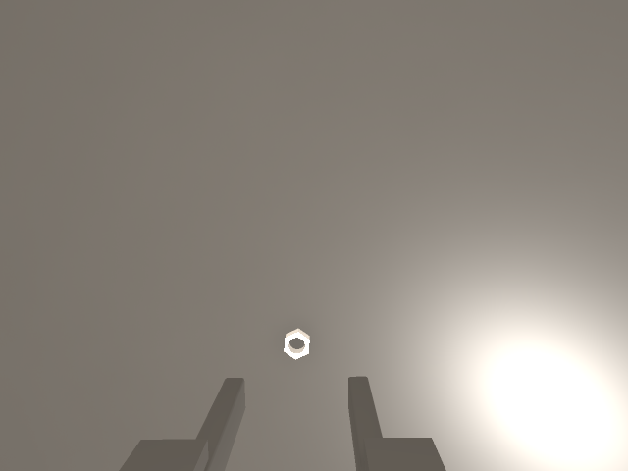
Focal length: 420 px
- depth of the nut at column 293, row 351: 22.1cm
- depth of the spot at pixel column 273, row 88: 21.5cm
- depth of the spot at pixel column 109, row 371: 22.7cm
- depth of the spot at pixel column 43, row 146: 21.7cm
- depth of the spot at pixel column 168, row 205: 22.0cm
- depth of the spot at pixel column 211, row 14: 21.2cm
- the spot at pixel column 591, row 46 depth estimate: 21.3cm
